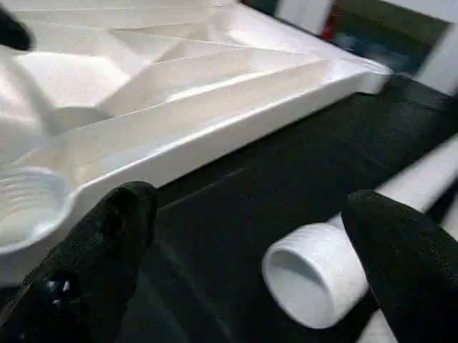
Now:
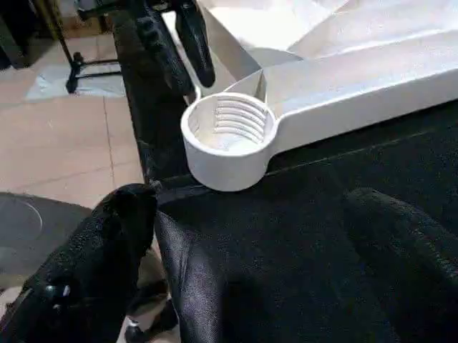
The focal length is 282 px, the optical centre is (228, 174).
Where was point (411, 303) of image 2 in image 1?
on the gripper
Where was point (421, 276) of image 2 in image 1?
on the gripper
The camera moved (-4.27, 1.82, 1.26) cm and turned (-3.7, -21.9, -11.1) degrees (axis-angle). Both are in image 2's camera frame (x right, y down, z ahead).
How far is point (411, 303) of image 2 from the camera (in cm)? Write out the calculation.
Match in image 1: it moves with the camera, so can't triangulate
Estimated depth ≈ 6.6 cm
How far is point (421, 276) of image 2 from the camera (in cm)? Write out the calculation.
Match in image 1: it moves with the camera, so can't triangulate
Estimated depth ≈ 6.4 cm
